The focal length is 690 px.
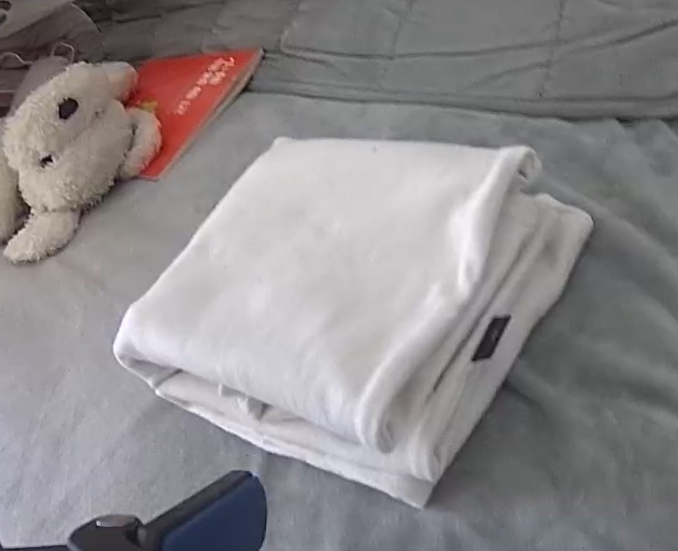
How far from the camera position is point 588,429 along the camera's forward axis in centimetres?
27.5

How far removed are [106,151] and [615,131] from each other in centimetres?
43.7

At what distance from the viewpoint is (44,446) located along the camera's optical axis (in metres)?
0.398

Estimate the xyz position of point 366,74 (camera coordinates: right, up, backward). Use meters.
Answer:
(0.018, 0.169, -0.569)

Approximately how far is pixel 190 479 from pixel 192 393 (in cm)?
4.4

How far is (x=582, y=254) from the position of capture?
1.178 feet

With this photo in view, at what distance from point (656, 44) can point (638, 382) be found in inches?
9.41

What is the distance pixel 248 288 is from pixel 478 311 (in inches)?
4.36

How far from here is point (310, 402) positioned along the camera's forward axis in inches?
10.60

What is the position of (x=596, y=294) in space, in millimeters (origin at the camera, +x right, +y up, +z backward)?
(130, -9, -335)

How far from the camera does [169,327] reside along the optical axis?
322 millimetres

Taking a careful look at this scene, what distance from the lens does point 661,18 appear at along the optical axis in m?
0.395

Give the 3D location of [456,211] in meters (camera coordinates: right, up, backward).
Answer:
(0.055, 0.031, -0.325)

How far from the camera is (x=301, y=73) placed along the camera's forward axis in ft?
2.038

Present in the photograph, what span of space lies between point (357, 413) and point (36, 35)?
76.8 centimetres

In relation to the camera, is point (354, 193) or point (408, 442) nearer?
point (408, 442)

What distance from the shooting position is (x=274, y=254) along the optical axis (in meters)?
0.346

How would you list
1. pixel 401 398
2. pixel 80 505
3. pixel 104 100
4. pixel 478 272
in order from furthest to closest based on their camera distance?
pixel 104 100
pixel 80 505
pixel 478 272
pixel 401 398

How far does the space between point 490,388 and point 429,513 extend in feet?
0.202

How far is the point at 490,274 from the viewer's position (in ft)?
1.010

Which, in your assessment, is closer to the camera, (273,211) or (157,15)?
(273,211)

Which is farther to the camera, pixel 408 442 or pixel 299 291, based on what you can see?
pixel 299 291

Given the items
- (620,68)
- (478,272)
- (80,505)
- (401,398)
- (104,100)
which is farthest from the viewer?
(104,100)
